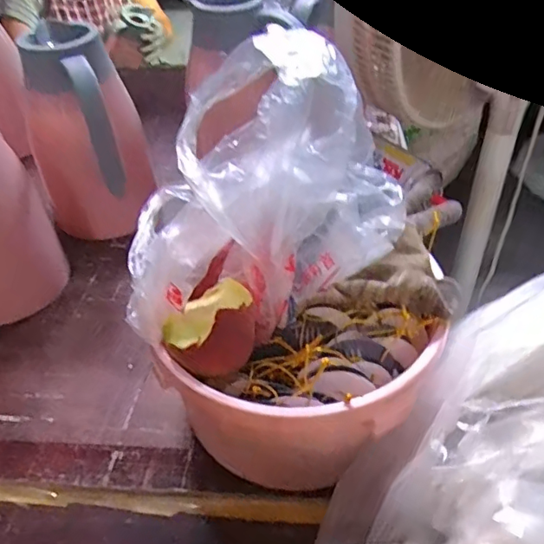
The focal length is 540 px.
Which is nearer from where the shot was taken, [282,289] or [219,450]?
[282,289]

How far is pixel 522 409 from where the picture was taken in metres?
0.304

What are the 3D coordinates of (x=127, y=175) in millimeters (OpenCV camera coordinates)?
(-165, -111, 617)

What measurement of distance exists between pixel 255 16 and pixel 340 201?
37.3 cm

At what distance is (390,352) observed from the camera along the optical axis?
362 mm

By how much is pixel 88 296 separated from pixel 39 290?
2.00 inches

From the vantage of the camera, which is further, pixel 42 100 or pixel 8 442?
pixel 42 100

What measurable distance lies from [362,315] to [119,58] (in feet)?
4.468

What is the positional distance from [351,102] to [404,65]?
0.999ft

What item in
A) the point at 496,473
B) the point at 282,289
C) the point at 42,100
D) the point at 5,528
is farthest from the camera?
the point at 42,100

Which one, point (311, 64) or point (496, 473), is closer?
point (496, 473)

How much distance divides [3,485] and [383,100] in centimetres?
60.2

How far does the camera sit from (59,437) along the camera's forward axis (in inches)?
18.54

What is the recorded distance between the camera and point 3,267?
0.527 m

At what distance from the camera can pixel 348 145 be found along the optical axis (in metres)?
0.359

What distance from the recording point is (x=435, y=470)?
0.973 ft

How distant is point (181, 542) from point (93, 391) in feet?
0.531

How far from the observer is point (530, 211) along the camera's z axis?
1870 mm

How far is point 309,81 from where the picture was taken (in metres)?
0.344

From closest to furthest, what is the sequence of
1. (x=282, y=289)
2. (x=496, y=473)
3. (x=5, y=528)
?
(x=496, y=473), (x=282, y=289), (x=5, y=528)

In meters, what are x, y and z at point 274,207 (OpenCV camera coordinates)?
(0.001, -0.041, 0.347)

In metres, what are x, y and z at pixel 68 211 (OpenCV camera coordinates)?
(-0.254, -0.075, 0.671)

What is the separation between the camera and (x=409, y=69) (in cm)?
63.0
